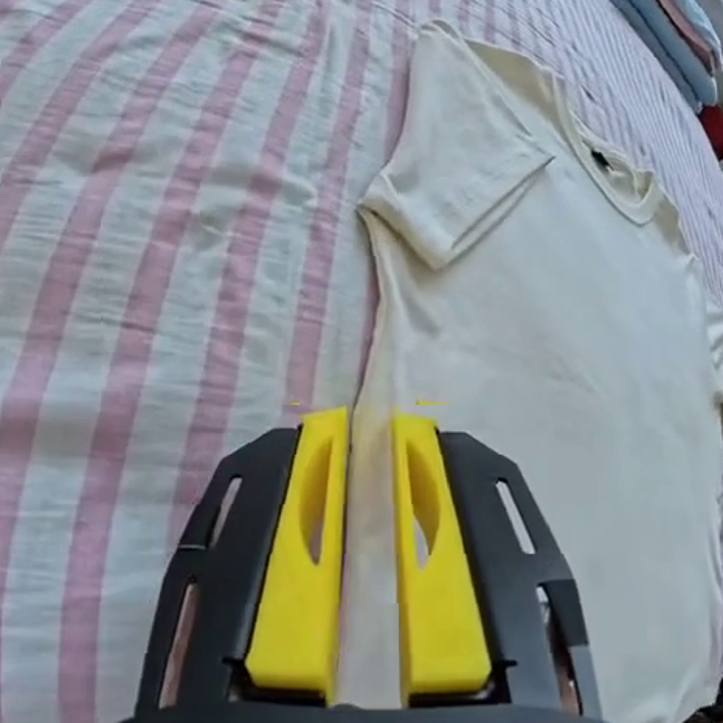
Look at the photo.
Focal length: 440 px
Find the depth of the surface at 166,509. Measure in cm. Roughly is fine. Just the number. 20
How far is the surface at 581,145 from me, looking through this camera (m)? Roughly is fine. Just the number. 0.53
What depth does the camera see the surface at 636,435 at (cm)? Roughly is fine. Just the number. 43
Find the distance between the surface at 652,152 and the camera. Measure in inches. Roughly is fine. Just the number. 31
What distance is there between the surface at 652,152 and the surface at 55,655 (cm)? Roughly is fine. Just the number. 118
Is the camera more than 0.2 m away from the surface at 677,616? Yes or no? Yes.
